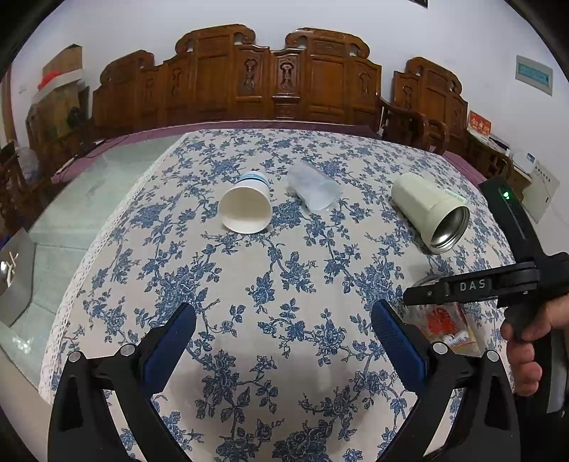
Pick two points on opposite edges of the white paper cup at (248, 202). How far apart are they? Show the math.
Physical size ≈ 6.8 cm
Opposite edges: (218, 207), (270, 200)
Size in the image = √((270 - 218)² + (207 - 200)²) = 52 px
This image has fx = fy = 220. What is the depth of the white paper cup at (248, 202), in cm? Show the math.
Depth = focal length · physical size / size in the image = 220 · 6.8 / 52 = 28.8 cm
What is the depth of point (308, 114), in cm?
115.5
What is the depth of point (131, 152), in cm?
54.4
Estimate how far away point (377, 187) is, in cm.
41.1
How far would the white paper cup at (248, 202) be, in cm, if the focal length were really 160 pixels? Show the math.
Depth = focal length · physical size / size in the image = 160 · 6.8 / 52 = 20.9 cm
